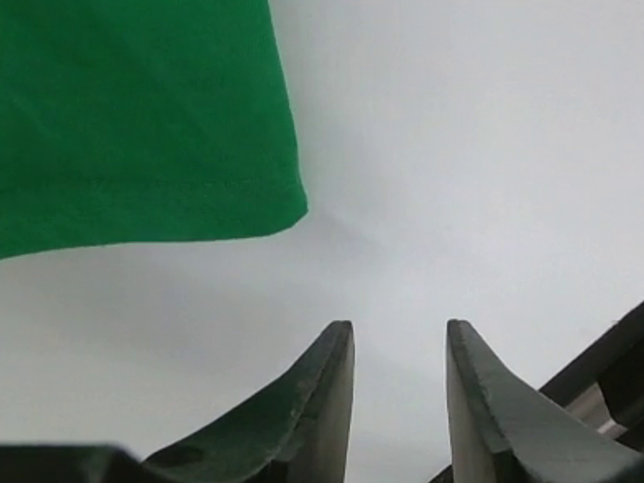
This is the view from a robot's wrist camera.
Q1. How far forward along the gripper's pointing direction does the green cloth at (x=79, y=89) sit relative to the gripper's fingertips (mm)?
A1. Roughly 43 millimeters

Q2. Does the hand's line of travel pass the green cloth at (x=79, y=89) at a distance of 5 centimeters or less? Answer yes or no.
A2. No

